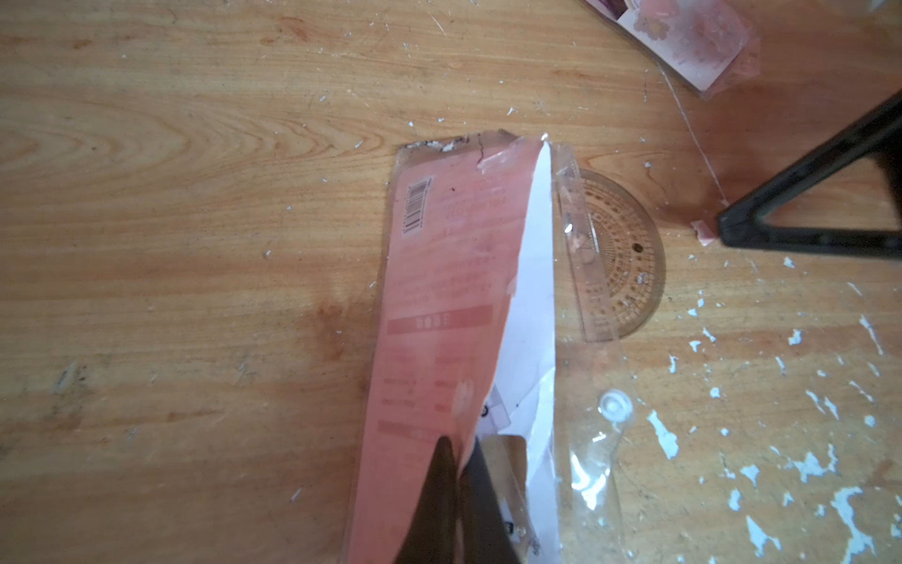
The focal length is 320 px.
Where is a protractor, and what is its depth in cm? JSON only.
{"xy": [627, 236], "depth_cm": 18.3}
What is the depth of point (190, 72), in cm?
18.1
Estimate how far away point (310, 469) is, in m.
0.129
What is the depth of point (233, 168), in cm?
16.6
